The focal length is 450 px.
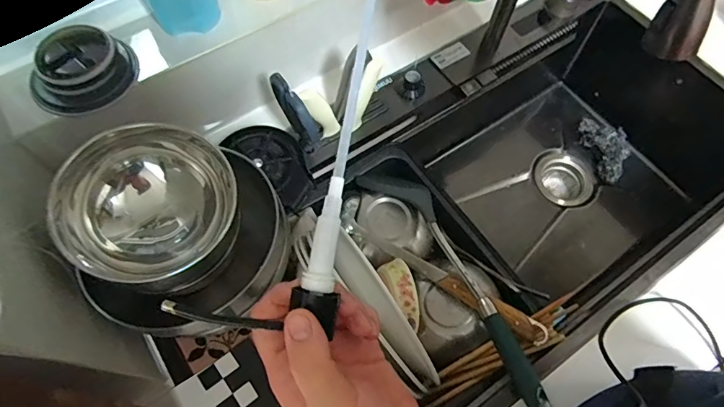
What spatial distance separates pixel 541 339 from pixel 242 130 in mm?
454

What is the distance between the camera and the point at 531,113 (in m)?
0.904

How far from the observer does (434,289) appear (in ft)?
1.900

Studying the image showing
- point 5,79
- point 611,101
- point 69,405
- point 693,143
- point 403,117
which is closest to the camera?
point 69,405

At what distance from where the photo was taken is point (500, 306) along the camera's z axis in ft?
1.739

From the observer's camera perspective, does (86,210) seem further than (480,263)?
No

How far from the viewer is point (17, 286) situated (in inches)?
15.43

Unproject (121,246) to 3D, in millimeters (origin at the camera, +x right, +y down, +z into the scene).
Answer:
(-207, 37, 384)

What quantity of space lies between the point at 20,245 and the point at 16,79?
0.207 metres

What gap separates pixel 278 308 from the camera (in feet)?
0.946

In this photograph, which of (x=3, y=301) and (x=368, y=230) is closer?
(x=3, y=301)

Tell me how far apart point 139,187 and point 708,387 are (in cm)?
50.6

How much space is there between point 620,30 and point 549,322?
21.42 inches

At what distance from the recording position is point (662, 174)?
2.726 ft

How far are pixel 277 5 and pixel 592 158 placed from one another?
645 mm

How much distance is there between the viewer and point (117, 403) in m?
0.328

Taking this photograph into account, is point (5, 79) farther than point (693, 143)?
No

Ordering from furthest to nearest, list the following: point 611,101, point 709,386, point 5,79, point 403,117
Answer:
1. point 611,101
2. point 403,117
3. point 5,79
4. point 709,386

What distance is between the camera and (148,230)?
0.405 meters

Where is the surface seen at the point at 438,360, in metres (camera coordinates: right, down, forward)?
(0.099, 0.201, 0.573)

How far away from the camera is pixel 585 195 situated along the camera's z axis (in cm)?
85.9

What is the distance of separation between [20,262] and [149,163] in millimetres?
148

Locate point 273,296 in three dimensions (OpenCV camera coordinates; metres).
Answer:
(-0.057, 0.060, 0.289)
